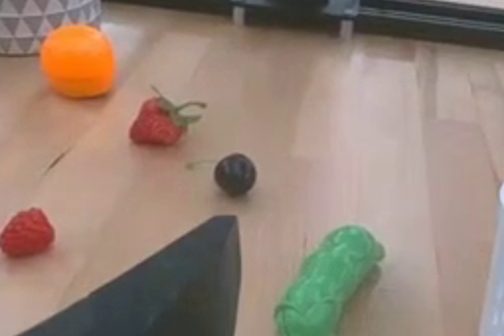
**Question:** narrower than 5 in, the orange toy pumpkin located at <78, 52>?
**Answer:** yes

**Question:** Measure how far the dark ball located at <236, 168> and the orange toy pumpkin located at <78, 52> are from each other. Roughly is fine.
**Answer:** roughly 6 in

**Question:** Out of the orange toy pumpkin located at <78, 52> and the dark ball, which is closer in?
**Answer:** the dark ball

